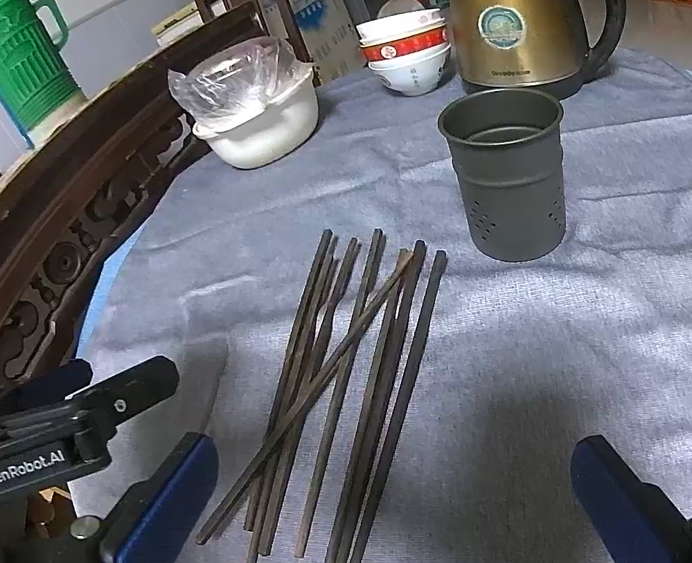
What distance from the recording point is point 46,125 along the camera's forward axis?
55.9cm

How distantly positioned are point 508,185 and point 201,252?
1.130 feet

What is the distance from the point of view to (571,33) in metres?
0.367

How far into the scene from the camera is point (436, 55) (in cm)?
48.0

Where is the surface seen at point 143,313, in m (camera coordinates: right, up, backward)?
(-0.223, -0.032, -0.427)

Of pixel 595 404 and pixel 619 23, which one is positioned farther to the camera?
pixel 619 23

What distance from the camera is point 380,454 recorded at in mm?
231

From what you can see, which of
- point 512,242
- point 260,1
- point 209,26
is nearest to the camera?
point 512,242

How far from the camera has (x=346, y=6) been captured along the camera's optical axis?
2323mm

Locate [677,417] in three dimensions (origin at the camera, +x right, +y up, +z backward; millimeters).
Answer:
(177, -71, -169)

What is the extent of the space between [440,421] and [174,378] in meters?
0.147

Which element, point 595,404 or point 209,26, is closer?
point 595,404

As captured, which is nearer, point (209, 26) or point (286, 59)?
point (286, 59)

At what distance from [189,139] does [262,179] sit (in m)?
0.305

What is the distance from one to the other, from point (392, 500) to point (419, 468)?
0.078 ft

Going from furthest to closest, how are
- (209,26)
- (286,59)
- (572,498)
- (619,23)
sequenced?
(209,26)
(286,59)
(619,23)
(572,498)

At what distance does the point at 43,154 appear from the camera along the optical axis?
1.493 feet

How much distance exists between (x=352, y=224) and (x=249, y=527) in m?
0.266

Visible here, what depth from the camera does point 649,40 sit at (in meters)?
1.804

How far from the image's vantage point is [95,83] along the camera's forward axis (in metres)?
1.433

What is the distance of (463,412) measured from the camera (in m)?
0.228

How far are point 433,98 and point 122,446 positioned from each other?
529 millimetres

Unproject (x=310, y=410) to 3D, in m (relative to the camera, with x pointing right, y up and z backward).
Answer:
(-0.024, -0.084, -0.270)
